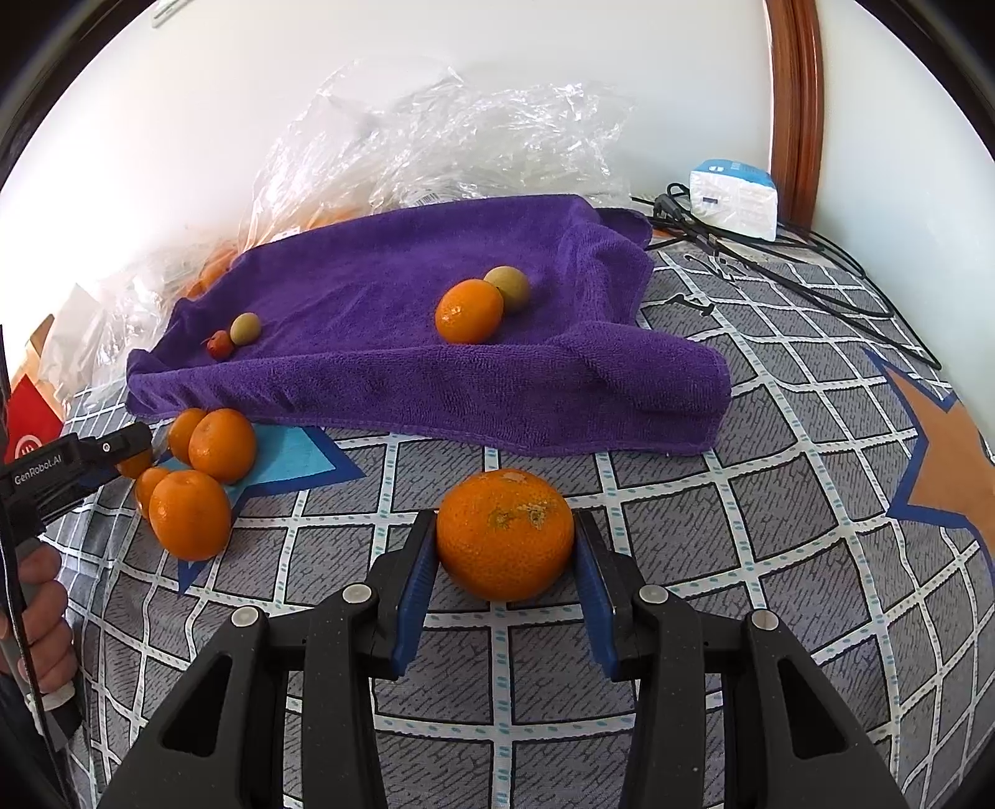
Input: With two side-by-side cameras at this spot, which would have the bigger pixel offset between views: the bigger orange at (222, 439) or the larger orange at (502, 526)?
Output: The larger orange
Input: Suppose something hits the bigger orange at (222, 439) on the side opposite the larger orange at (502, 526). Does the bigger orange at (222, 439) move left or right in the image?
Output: Right
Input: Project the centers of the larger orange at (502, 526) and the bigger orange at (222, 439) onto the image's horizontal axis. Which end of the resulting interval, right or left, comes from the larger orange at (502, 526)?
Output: Right
